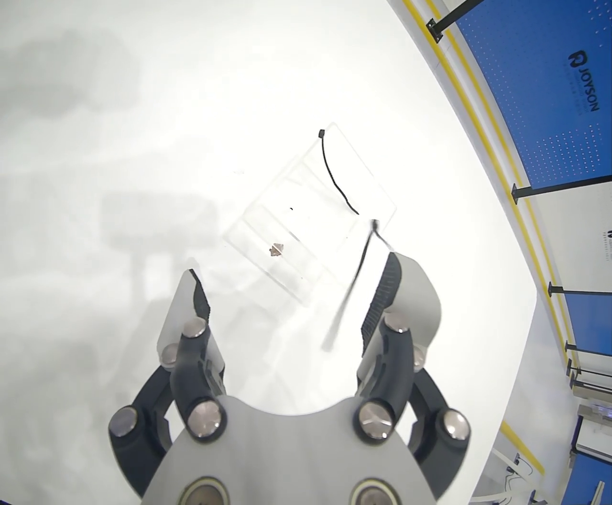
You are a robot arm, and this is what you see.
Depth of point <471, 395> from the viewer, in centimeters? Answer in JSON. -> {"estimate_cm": 34.5}
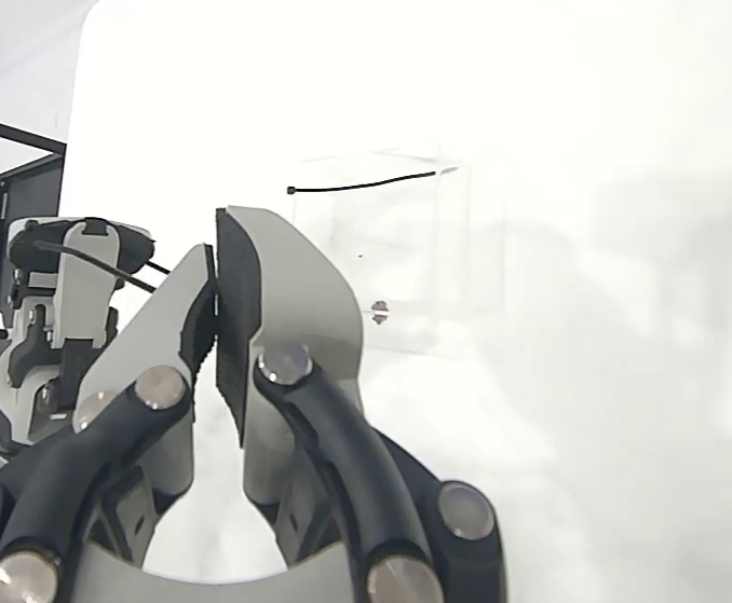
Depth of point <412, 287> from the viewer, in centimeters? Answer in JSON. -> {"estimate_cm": 32.8}
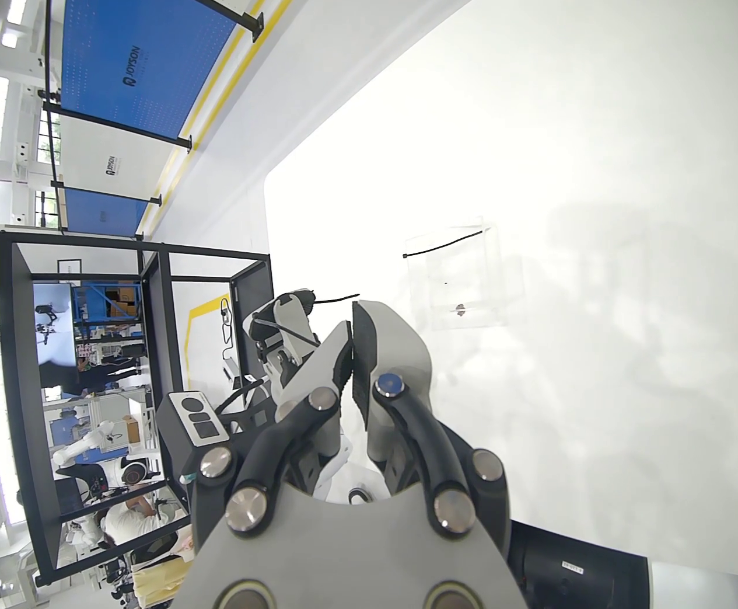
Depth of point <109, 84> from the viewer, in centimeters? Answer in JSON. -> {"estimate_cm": 184.2}
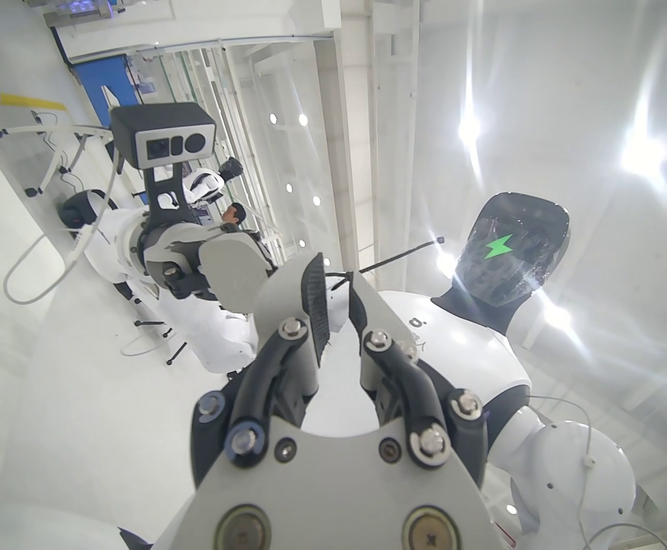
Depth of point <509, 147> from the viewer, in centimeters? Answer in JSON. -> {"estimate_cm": 294.5}
